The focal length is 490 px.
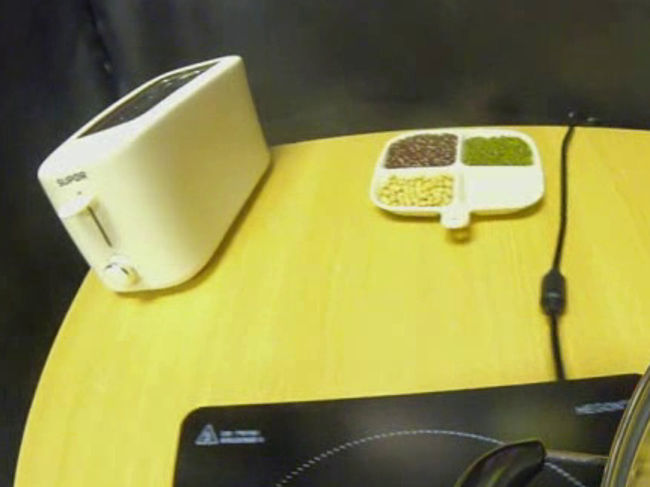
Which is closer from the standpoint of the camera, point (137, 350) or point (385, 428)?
point (385, 428)

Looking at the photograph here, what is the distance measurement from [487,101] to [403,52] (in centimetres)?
12.5

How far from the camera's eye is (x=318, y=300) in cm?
36.5

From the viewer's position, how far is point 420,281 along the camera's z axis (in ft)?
1.158

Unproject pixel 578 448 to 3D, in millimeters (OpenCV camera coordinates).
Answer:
(106, 101, 169)

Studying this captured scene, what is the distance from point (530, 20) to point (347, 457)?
513 mm

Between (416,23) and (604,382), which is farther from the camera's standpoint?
(416,23)

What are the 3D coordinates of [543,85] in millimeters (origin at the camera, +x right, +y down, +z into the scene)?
(232, -226, 510)

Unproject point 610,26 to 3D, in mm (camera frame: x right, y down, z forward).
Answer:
(273, -303, 434)

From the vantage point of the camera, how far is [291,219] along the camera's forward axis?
46.2 centimetres

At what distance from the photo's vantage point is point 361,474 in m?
0.197

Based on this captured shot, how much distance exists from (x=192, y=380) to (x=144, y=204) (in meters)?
0.153

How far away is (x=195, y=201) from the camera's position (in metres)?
0.410

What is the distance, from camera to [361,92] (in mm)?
580

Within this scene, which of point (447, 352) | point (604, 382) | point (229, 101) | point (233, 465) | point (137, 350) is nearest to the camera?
point (604, 382)

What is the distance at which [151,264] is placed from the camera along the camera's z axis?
0.397 m

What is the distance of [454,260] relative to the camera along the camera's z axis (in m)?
0.362

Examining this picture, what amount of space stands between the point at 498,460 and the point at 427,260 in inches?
10.56

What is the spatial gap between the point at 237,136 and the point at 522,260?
12.18 inches

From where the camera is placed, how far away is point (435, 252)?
1.230 ft

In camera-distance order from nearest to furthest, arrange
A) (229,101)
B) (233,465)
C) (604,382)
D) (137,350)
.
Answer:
(604,382), (233,465), (137,350), (229,101)

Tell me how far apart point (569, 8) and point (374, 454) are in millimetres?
522

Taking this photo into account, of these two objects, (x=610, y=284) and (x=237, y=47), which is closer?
(x=610, y=284)
